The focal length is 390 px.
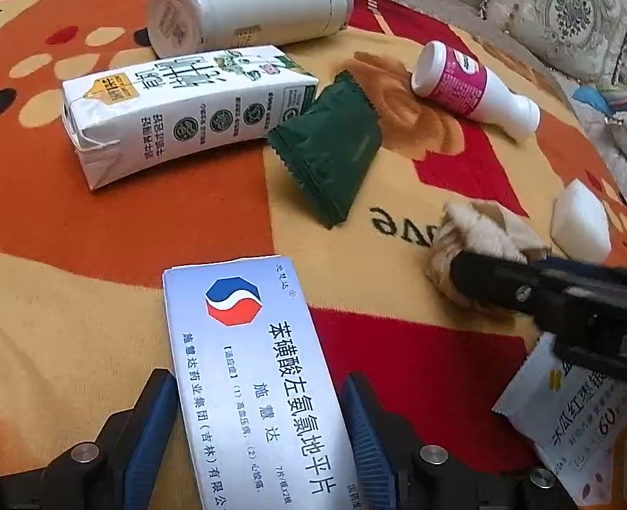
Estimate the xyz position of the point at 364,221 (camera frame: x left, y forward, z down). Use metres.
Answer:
(-0.025, 0.186, -0.017)

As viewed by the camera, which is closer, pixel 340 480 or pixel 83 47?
pixel 340 480

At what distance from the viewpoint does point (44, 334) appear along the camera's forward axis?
0.362ft

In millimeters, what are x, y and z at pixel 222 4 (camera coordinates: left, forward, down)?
(47, 190, -150)

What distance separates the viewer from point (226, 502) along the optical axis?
83 millimetres

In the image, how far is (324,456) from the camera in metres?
0.096

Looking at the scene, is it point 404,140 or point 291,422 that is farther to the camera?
point 404,140

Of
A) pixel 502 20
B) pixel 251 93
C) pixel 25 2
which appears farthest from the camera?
pixel 502 20

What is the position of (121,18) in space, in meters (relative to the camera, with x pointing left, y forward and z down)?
(0.155, 0.259, -0.211)

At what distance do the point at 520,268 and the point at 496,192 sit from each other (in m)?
0.137

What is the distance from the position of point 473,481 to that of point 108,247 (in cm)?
14.6

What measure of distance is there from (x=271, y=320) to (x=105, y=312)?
0.062 m

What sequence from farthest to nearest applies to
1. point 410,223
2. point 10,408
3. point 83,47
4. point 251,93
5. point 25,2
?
point 25,2 > point 83,47 > point 410,223 > point 251,93 > point 10,408

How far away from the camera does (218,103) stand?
157 mm

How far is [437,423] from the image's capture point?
5.42 inches

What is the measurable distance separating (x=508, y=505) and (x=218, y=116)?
0.575 feet

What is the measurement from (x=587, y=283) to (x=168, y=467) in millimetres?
138

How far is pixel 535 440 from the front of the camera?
5.36 inches

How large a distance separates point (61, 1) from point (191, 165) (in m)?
0.310

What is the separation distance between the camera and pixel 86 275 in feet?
0.422

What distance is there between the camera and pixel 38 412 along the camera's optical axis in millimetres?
95

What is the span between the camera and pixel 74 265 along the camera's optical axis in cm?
12.9

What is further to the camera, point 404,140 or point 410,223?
point 404,140
